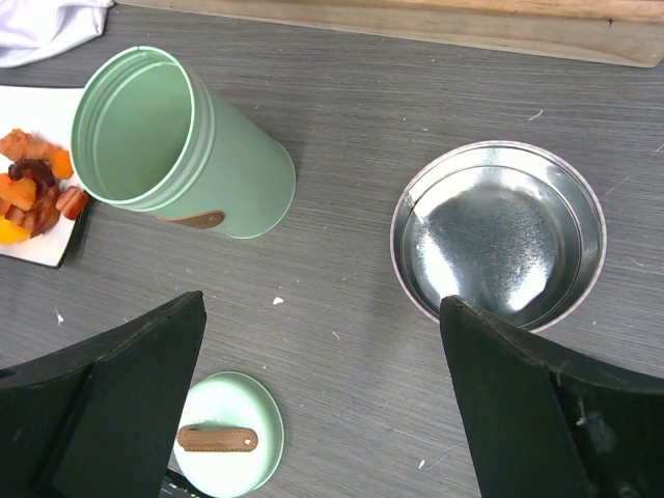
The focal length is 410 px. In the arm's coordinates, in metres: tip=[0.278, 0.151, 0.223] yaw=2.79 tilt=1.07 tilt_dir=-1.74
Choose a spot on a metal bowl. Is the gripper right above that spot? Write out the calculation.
Metal bowl: pixel (499, 227)
Spot straight below the gripper: (402, 313)
Offset right in the picture ≈ 0.080 m
Offset up in the picture ≈ 0.066 m
Picture right, in the arm's axes = (cos(yaw), sin(yaw)) = (cos(2.79), sin(2.79)) = (-0.939, 0.344)
Picture up, in the arm's axes = (-sin(yaw), cos(yaw)) = (-0.344, -0.939)
Move = offset right × picture right + offset up × picture up = 0.080 × (-0.939, 0.344) + 0.066 × (-0.344, -0.939) = (-0.098, -0.034) m
Goal = tip + move = (0.278, 0.151) + (-0.098, -0.034) = (0.180, 0.117) m
Distance to move = √((-0.098)² + (-0.034)²) = 0.104 m
Lined up (within 0.02 m)? 0.104 ≥ 0.02, so no
